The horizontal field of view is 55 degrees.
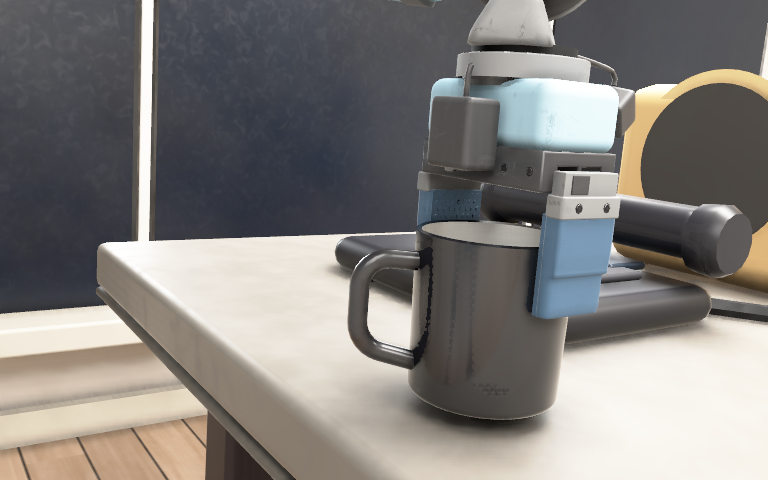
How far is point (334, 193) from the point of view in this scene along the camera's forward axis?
7.361ft

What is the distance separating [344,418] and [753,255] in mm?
566

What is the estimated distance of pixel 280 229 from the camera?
2164 millimetres

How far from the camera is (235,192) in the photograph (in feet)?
6.773

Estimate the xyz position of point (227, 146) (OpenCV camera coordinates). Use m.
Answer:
(-0.434, -0.259, 2.026)

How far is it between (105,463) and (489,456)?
5.529 feet

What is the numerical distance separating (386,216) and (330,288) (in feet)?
5.596

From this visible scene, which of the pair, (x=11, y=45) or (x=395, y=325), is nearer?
(x=395, y=325)

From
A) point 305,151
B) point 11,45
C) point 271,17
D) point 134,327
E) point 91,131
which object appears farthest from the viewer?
point 305,151

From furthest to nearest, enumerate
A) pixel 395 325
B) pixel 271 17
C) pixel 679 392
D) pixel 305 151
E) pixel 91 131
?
pixel 305 151
pixel 271 17
pixel 91 131
pixel 395 325
pixel 679 392

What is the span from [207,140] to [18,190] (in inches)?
19.14

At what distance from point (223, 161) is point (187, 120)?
15.0 cm

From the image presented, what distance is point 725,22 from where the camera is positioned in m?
3.171

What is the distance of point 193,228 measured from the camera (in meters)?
2.016

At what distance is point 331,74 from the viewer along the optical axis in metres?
2.163

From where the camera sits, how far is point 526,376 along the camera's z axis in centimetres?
37.4

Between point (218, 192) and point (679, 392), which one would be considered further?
point (218, 192)

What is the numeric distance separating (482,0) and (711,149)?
0.524 m

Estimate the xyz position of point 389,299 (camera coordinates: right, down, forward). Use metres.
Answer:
(0.005, 0.052, 0.643)

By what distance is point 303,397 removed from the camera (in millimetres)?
414

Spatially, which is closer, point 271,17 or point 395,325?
point 395,325

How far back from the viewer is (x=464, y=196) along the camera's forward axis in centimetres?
44.1

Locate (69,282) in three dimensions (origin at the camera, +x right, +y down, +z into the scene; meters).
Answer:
(-0.800, 0.108, 1.860)
